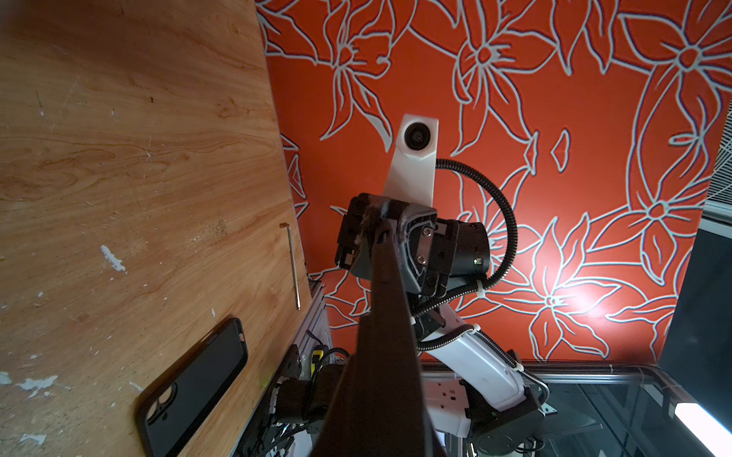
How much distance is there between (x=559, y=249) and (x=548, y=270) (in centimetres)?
5.9

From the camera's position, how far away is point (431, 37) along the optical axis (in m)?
0.547

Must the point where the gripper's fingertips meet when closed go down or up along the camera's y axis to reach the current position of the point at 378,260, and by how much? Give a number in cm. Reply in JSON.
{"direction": "up", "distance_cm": 3.6}

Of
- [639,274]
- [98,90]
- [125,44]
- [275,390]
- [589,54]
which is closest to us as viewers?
[98,90]

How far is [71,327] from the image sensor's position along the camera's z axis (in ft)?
0.657

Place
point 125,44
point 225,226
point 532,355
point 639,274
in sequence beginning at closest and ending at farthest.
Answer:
point 125,44, point 225,226, point 639,274, point 532,355

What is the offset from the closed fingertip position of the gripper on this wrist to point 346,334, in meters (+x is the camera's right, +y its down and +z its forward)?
(-0.078, 0.285, 0.712)

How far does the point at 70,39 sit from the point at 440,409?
57.6cm

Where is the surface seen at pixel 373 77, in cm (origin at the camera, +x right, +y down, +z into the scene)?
(0.4, -30.2, 58.3)

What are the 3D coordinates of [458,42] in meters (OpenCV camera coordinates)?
(0.183, -0.352, 0.543)

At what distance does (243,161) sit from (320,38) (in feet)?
1.103

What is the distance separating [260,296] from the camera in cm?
44.7

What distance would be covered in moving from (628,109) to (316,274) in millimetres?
824

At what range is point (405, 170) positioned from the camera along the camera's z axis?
8.54 inches

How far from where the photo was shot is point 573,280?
2.183ft

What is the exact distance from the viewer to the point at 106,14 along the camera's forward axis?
23.8 cm

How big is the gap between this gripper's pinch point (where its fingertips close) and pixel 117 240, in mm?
275

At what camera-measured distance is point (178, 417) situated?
0.279 meters

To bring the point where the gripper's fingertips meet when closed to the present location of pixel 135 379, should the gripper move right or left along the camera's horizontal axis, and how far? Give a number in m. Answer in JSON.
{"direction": "left", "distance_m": 0.223}

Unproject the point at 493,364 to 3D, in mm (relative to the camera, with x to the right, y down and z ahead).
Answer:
(162, 181, 343)

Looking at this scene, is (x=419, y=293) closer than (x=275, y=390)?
Yes

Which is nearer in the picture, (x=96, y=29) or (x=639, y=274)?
(x=96, y=29)

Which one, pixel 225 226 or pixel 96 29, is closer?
pixel 96 29

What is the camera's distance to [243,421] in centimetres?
38.2

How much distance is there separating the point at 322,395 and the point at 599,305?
2.393 feet

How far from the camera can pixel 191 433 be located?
28.7 centimetres

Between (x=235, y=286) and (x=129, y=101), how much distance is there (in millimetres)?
247
